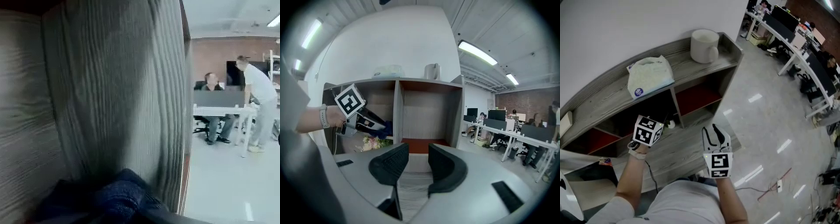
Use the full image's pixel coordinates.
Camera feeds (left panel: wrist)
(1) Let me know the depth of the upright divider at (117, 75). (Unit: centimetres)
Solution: 11.7
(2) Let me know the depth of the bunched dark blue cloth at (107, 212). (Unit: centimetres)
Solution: 8.5
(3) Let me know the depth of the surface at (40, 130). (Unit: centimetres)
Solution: 13.3
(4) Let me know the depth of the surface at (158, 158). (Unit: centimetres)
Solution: 12.1
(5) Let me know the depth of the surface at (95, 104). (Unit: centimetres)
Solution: 13.0
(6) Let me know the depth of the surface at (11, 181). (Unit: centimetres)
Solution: 9.6
